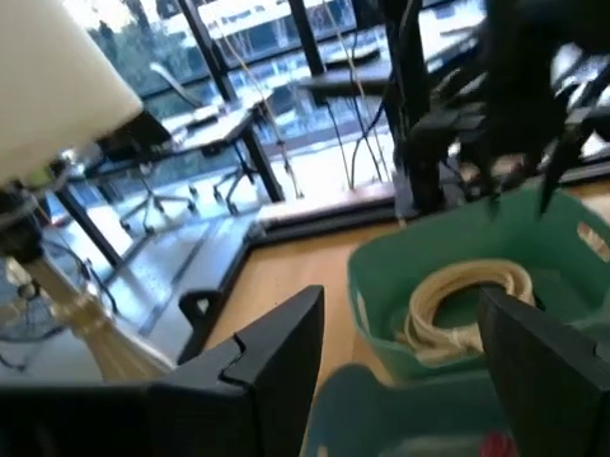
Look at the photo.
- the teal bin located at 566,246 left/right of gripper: right
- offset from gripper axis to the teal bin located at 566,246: right by 22.8 cm / down by 12.5 cm
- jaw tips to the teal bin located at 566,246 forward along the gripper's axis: 35.1 cm
